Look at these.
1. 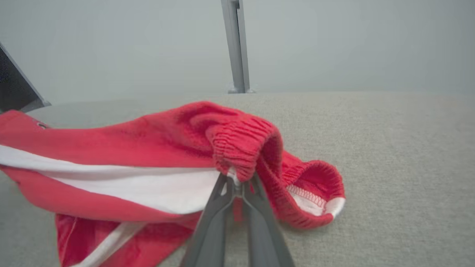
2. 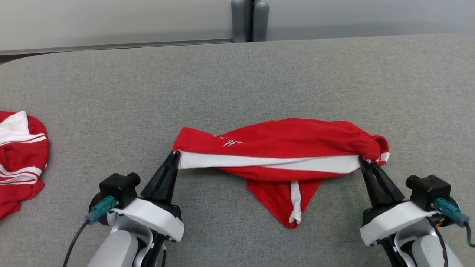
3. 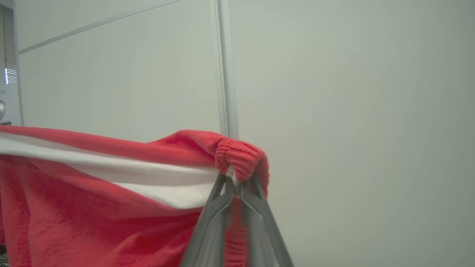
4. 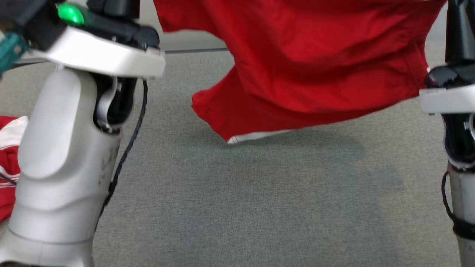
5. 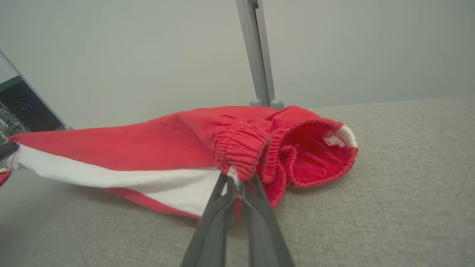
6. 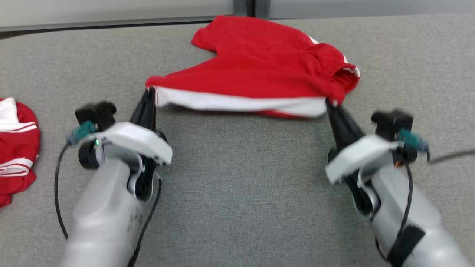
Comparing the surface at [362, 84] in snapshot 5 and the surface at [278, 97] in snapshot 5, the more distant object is the surface at [278, 97] in snapshot 5.
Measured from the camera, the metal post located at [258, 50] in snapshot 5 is 54 centimeters away.
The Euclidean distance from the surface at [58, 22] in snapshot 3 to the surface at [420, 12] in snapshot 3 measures 132 centimeters.
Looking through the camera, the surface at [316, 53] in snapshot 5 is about 49 centimeters away.
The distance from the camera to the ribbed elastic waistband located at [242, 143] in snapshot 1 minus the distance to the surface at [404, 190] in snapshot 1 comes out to -6 centimeters.
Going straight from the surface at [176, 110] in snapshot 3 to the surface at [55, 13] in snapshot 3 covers 78 centimeters.
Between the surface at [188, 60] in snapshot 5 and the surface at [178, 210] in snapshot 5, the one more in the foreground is the surface at [178, 210] in snapshot 5.
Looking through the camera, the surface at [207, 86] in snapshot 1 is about 73 centimeters away.
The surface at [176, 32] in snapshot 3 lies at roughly 69 centimeters from the camera.
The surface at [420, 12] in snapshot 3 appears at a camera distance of 49 centimeters.
